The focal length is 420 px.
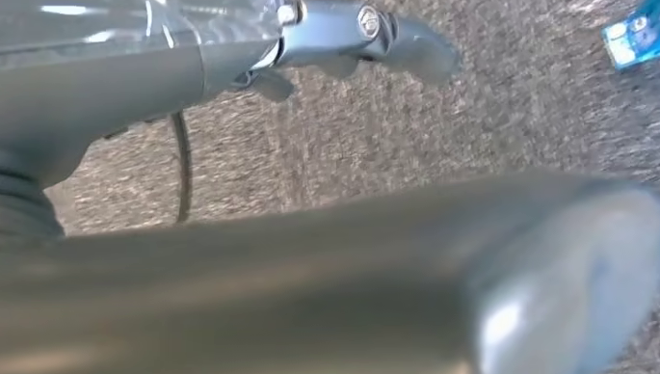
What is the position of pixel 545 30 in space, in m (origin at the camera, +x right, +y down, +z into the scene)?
(0.238, -0.173, 0.461)

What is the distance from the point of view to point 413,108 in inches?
19.51

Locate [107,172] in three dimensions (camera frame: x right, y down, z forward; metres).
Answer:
(-0.334, -0.022, 0.608)

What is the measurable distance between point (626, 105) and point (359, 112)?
284 millimetres

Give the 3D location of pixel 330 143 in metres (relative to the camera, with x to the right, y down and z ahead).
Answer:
(-0.001, -0.055, 0.521)

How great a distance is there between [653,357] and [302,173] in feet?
1.40

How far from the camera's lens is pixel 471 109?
480mm

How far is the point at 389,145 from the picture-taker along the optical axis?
1.650ft

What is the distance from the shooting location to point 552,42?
1.509 ft

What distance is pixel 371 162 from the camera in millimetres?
508

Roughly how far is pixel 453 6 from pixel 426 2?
1.24 inches

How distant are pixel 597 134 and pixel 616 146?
2.2 cm

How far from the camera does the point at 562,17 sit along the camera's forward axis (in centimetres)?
45.8

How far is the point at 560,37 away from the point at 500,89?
8.2 centimetres

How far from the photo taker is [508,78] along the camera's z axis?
0.47 m

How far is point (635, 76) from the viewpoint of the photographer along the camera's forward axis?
0.44 meters

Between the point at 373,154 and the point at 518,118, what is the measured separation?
6.58 inches

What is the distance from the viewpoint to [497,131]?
1.553 ft
